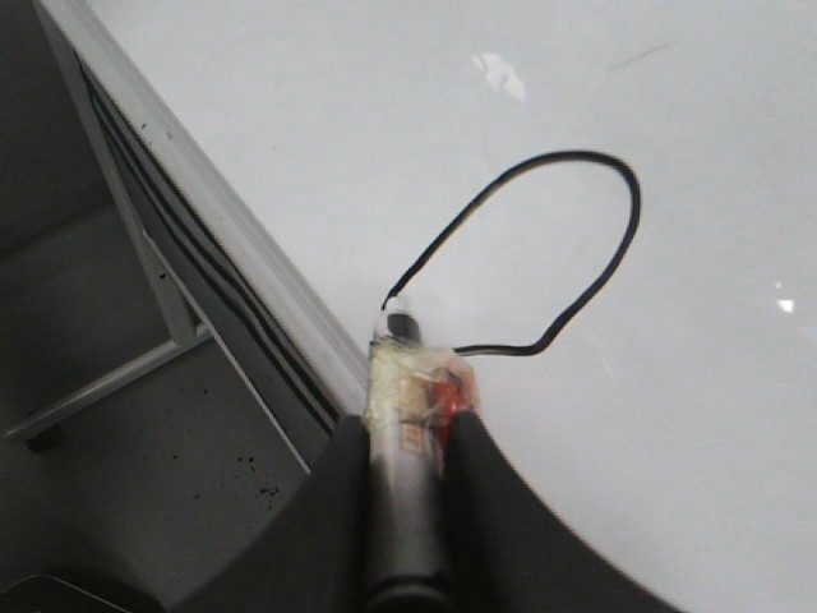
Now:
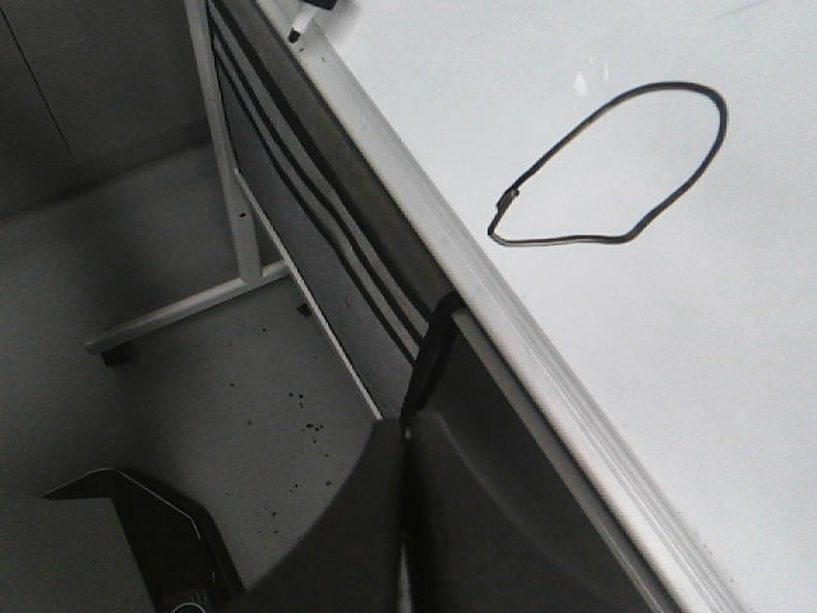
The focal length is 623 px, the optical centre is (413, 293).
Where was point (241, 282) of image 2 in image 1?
[174, 345]
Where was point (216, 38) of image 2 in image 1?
[93, 102]
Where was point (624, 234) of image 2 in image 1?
[533, 344]
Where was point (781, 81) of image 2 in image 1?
[703, 147]
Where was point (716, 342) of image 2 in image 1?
[664, 482]
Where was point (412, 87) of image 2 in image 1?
[273, 168]
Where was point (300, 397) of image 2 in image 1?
[250, 461]
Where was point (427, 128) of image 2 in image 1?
[294, 216]
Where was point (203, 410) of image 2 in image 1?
[145, 489]
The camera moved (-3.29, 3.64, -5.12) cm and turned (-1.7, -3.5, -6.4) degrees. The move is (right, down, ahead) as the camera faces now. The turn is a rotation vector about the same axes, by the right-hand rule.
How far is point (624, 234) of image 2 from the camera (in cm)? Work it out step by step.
Same point in image 1: (533, 344)
Lens distortion: small
Corrected for the turn = (533, 344) rotated by (1.7, 3.5, 6.4) degrees = (567, 341)
Disparity in y = 341 - 234 = 107 px
Pixels from centre = 341 - 293 = 48 px
Depth = (focal length × move down - pixels from centre × move ahead) / disparity = (623 × 3.64 - 48 × (-5.12)) / 107 = (2267.72 - (-245.76)) / 107 = 2513.48 / 107 = 23.5 cm
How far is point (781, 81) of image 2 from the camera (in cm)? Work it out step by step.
Same point in image 1: (703, 147)
Lens distortion: small
Corrected for the turn = (703, 147) rotated by (1.7, 3.5, 6.4) degrees = (769, 159)
Disparity in y = 159 - 81 = 78 px
Pixels from centre = 159 - 293 = -134 px
Depth = (focal length × move down - pixels from centre × move ahead) / disparity = (623 × 3.64 - (-134) × (-5.12)) / 78 = (2267.72 - 686.08) / 78 = 1581.64 / 78 = 20.3 cm
